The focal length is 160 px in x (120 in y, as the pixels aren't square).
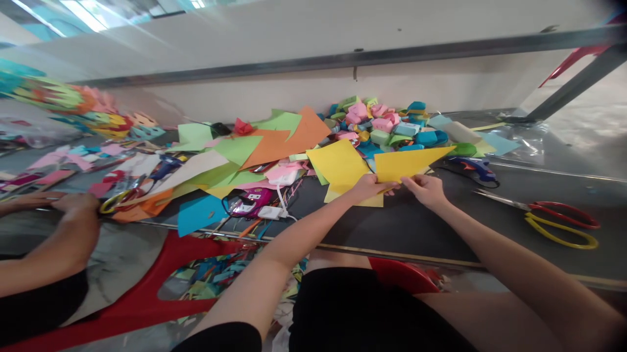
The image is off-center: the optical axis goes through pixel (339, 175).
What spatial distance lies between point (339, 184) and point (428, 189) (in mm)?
220

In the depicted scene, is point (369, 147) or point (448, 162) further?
point (369, 147)

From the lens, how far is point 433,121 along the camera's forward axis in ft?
1.986

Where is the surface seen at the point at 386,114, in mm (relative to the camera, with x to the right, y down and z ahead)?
(154, -266, 509)

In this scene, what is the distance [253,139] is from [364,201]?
0.547m

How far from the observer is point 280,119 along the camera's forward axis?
0.653 m

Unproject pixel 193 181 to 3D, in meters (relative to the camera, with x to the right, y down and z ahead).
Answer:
(-0.469, 0.024, 0.502)

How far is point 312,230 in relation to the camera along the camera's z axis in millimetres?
309

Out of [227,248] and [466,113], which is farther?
[227,248]

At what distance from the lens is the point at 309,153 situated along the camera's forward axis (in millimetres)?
460

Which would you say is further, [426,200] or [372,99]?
[372,99]

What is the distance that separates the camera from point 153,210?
1.499 feet

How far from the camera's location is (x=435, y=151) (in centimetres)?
29.9

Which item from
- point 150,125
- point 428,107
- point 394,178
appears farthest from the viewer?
point 150,125

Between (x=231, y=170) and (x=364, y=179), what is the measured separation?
1.439ft

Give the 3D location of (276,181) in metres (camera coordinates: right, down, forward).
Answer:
(-0.180, 0.020, 0.443)

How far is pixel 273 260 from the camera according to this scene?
10.11 inches

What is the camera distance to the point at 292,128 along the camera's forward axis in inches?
23.69

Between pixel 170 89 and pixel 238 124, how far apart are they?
0.341 meters

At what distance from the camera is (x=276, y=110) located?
0.653 metres

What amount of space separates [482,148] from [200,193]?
2.900 ft

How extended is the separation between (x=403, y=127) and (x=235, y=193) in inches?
22.39

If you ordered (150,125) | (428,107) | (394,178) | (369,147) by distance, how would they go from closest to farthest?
(394,178)
(369,147)
(428,107)
(150,125)
